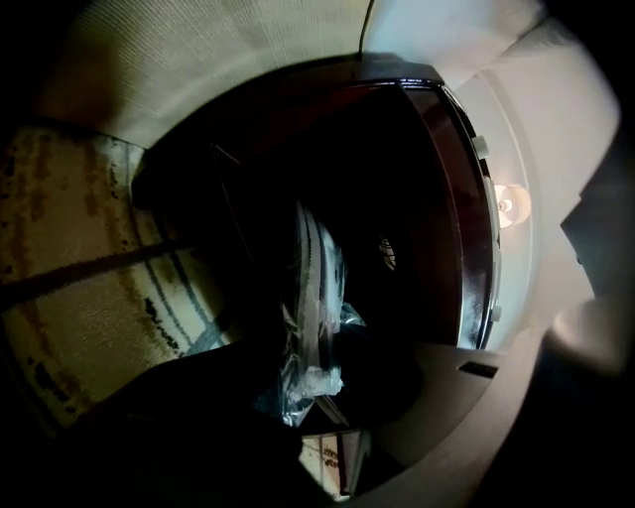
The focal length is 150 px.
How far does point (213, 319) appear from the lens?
0.567 feet

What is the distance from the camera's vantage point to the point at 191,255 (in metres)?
0.175

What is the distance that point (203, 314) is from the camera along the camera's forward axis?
16.2 centimetres

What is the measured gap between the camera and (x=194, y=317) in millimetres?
146

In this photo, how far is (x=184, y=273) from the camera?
154 millimetres

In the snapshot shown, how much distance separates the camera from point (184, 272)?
0.506 feet

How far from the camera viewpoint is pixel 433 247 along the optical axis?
14.1 centimetres

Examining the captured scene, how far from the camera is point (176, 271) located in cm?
14.3

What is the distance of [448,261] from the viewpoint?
0.418ft
